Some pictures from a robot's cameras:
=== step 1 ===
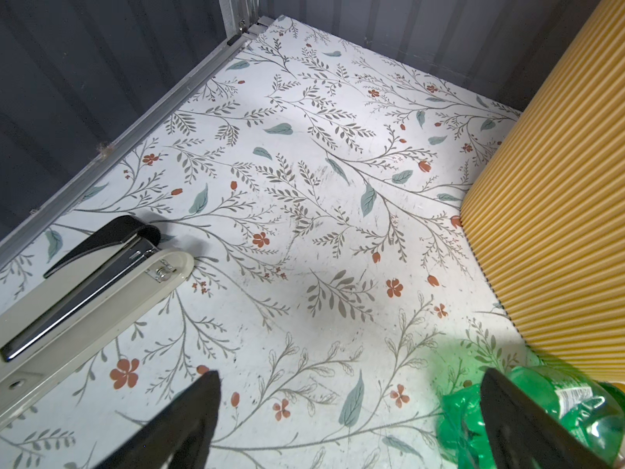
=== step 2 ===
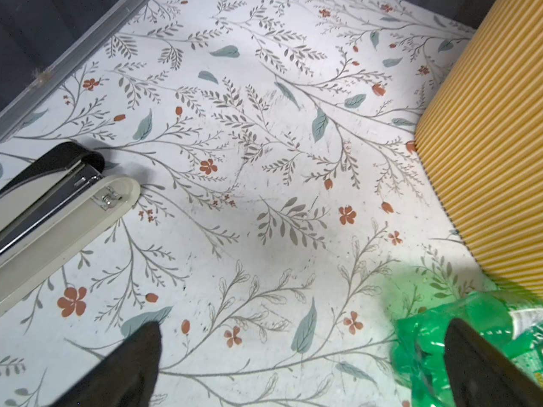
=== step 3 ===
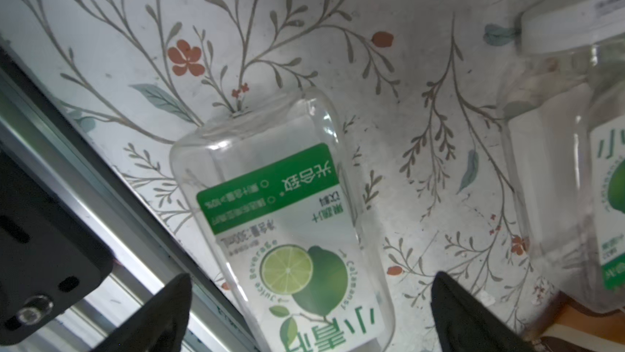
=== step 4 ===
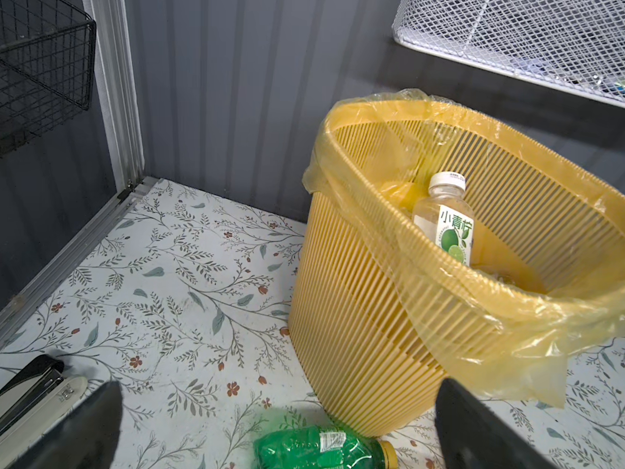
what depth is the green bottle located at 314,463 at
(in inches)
13.0
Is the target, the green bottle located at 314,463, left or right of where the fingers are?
right
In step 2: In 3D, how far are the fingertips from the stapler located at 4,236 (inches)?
8.2
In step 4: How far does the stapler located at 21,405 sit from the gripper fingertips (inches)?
15.0
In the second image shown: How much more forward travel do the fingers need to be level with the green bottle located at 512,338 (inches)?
2.3
